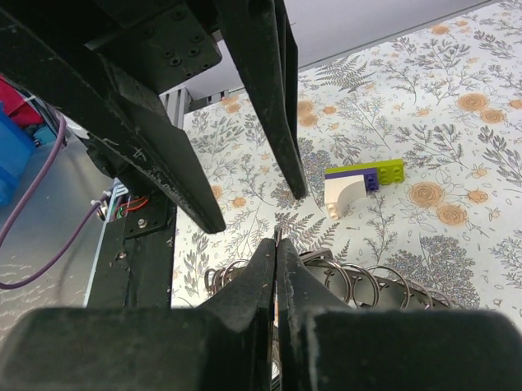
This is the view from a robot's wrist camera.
The distance separating the block @ (343, 189) from the fingertips is 29.4 centimeters.
